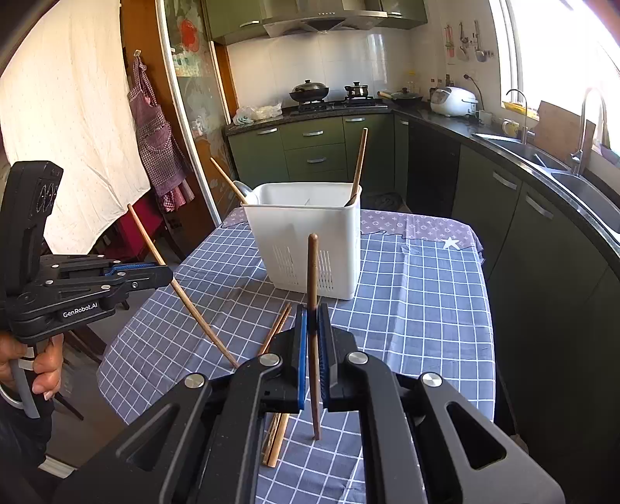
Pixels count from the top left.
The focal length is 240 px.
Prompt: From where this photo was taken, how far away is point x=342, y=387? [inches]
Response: That's 2.7 inches.

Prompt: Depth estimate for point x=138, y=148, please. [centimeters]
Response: 99.2 centimeters.

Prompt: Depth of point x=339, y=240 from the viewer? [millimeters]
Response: The camera is 271 millimeters from point x=339, y=240.

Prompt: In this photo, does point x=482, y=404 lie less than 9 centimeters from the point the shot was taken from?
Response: nope

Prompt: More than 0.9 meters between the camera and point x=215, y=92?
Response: yep

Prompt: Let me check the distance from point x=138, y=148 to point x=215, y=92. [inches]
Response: It's about 31.9 inches.

